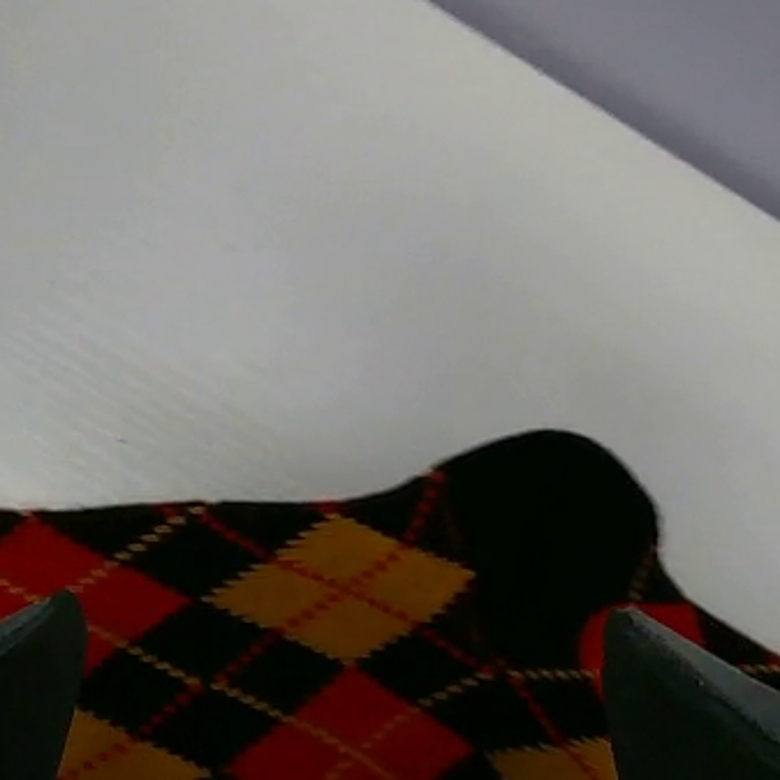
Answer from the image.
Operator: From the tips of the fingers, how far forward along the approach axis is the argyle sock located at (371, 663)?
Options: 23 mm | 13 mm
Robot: 23 mm
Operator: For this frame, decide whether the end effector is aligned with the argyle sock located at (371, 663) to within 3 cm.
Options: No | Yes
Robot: No
